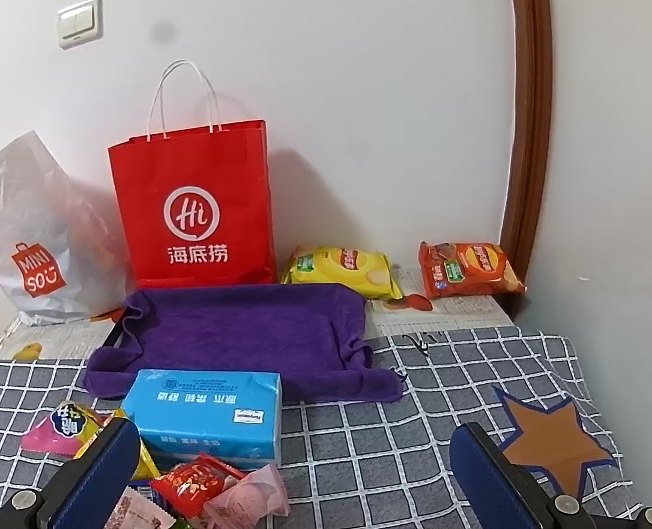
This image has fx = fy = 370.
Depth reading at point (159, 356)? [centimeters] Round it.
Estimated at 44 cm.

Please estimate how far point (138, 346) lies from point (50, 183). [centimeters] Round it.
Around 28 cm.

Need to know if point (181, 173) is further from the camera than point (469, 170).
no

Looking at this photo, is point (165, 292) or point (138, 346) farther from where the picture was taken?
That would be point (165, 292).

